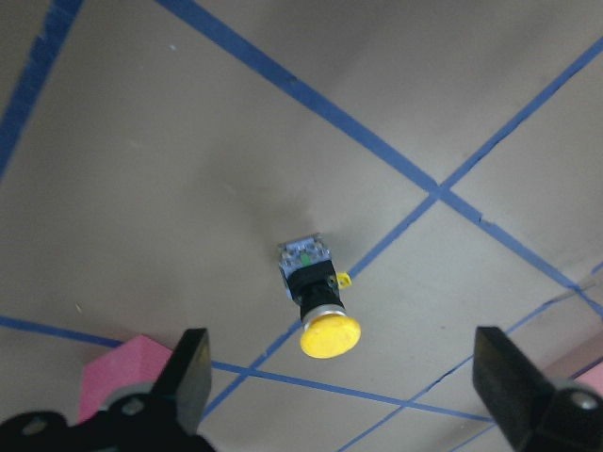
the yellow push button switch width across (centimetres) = 3.7
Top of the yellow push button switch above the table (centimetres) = 7.5
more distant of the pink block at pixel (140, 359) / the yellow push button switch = pink block
